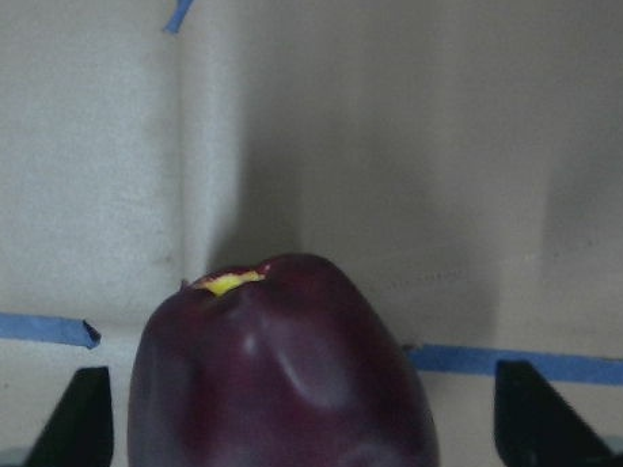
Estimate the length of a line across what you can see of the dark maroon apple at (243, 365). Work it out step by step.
Actual span ≈ 7.1 cm
Endpoints: (135, 365), (410, 365)
Apparent span = 410 - 135 = 275 px
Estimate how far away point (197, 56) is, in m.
0.177
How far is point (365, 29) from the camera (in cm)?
16.9
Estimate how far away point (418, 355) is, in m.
0.196
